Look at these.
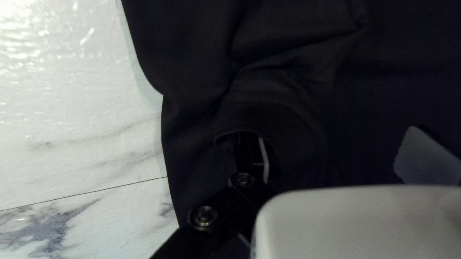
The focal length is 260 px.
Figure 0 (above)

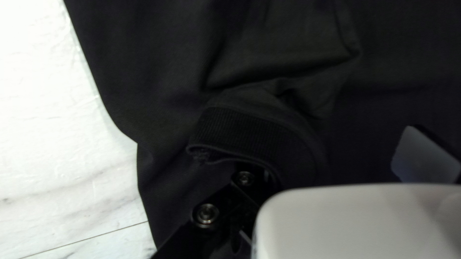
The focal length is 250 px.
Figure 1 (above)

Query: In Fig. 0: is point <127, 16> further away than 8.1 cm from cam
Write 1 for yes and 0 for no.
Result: 1
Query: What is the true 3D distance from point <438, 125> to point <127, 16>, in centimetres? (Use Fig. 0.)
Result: 27.8
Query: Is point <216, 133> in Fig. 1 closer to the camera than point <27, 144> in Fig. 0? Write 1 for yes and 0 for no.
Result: 1
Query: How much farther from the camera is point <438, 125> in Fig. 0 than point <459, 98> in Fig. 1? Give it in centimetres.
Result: 3.6
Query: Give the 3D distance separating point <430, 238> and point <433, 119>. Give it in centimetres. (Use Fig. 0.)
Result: 22.5
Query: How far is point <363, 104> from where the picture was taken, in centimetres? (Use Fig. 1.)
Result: 19.0
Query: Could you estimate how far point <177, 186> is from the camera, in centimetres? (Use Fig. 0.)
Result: 19.0
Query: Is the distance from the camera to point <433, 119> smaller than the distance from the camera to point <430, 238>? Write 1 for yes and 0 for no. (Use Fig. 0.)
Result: 0
